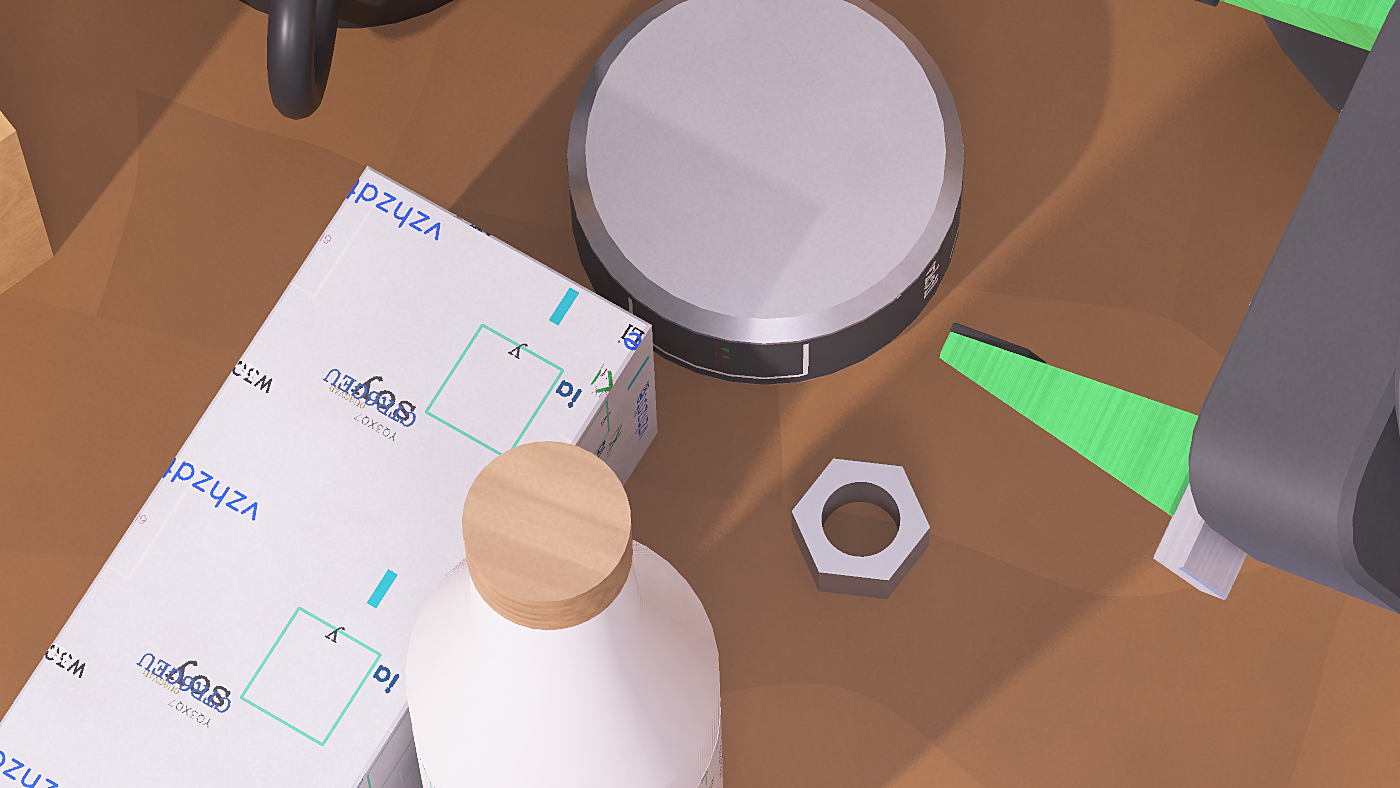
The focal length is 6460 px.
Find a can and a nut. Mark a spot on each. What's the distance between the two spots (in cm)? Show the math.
Can: at (766, 183), depth ~ 137.5 cm
Nut: at (868, 489), depth ~ 137.9 cm
Gap across the image ~ 6.9 cm
Depth gap = 137.9 - 137.5 = 0.4 cm
Distance = sqrt(gap across the image**2 + depth gap**2) = sqrt(6.9**2 + 0.4**2) = 6.9 cm
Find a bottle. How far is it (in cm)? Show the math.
Pixel: (561, 643)
Opposite edges: (419, 614), (706, 614)
Apparent span = 706 - 419 = 287 px
True span ~ 5.5 cm
Distance = focal length * true span / apparent span = 6460 * 5.5 / 287 = 123.8 cm
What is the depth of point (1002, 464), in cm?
139.1
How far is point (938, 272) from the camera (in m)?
1.39
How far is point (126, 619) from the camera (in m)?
1.31
